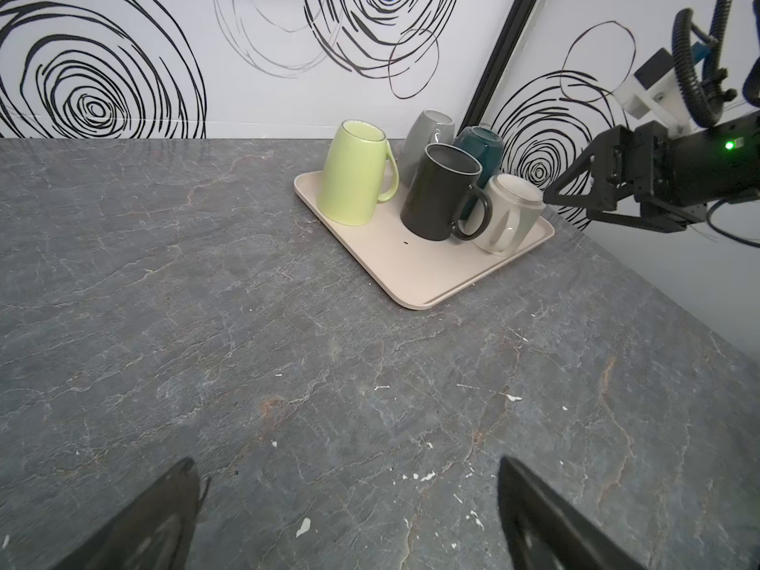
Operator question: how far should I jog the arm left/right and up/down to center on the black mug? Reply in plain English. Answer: Move 11.9 cm to the right and 1.2 cm up to align with the black mug.
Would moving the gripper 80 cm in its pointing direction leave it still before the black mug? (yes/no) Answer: No.
